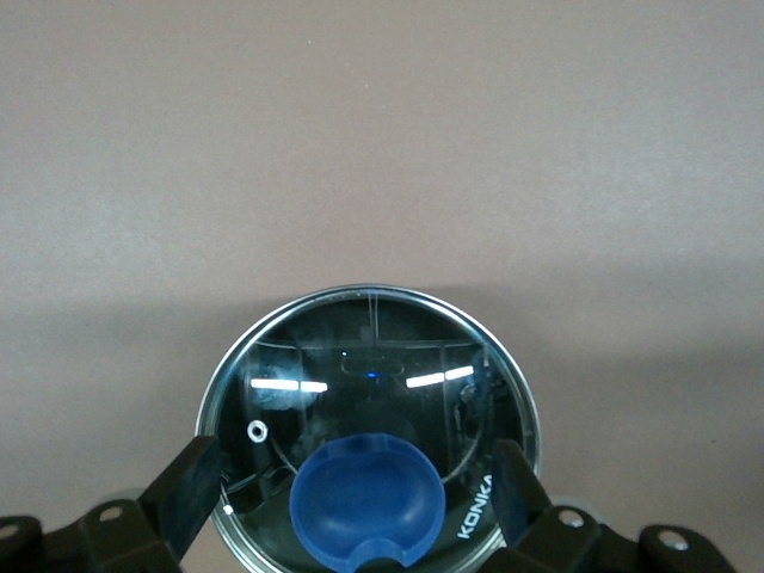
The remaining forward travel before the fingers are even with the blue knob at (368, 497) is 1.4 centimetres.
